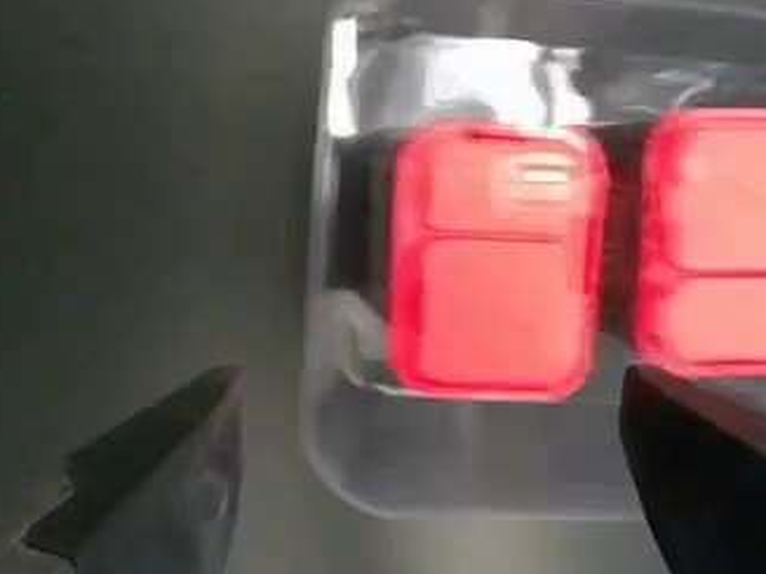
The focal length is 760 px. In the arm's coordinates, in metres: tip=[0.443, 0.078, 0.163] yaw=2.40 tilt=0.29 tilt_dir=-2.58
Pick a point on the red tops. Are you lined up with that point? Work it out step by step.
Red tops: pixel (489, 267)
Where the gripper would land: (392, 325)
Error right in the picture: about 0.023 m
Error up in the picture: about 0.014 m
Picture right, in the arm's axes = (cos(yaw), sin(yaw)) = (cos(2.40), sin(2.40)) = (-0.737, 0.675)
Picture up, in the arm's axes = (-sin(yaw), cos(yaw)) = (-0.675, -0.737)
Move = error right * picture right + error up * picture up = 0.023 * (-0.737, 0.675) + 0.014 * (-0.675, -0.737) = (-0.026, 0.005) m
Target = tip + move = (0.443, 0.078) + (-0.026, 0.005) = (0.417, 0.083) m
Distance to move = sqrt((-0.026)^2 + 0.005^2) = 0.026 m
Lined up (within 0.02 m)? 0.026 >= 0.02, so no
